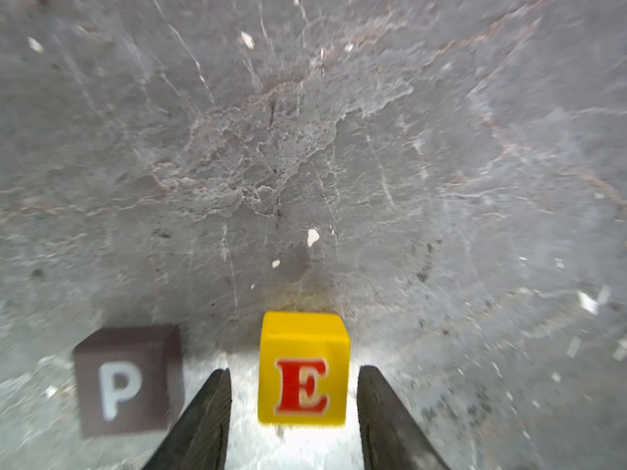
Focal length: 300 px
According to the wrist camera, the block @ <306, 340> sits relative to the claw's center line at 1.1 cm up.
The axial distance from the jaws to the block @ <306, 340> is 0.8 cm.
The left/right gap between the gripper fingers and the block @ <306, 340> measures 0.4 cm to the right.
